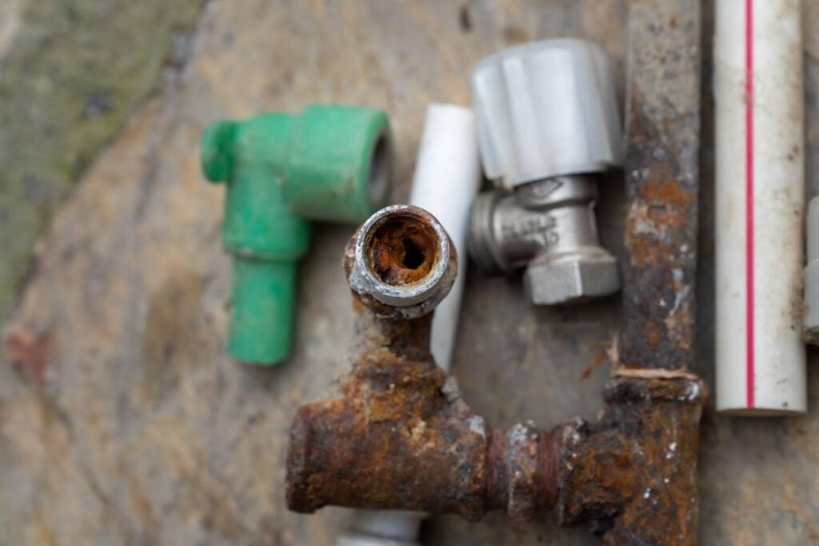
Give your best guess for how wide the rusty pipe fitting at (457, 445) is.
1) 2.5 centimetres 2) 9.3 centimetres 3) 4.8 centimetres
2) 9.3 centimetres
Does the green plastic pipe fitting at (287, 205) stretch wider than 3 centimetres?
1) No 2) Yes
2) Yes
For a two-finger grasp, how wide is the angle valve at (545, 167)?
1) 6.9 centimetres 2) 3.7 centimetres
2) 3.7 centimetres
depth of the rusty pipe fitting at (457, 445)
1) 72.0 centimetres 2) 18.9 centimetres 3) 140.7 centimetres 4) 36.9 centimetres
4) 36.9 centimetres
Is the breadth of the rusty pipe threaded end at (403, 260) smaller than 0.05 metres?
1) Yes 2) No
1) Yes
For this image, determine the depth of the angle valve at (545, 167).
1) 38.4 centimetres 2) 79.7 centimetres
1) 38.4 centimetres
